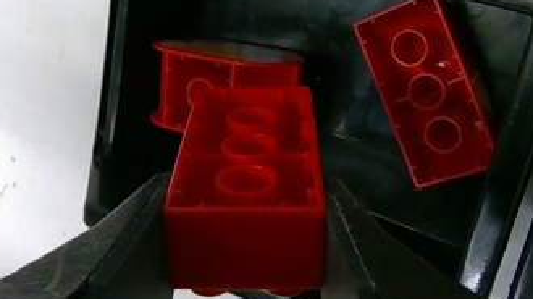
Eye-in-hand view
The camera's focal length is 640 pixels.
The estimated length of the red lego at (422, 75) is 0.063 m.
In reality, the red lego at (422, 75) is 0.031 m wide.
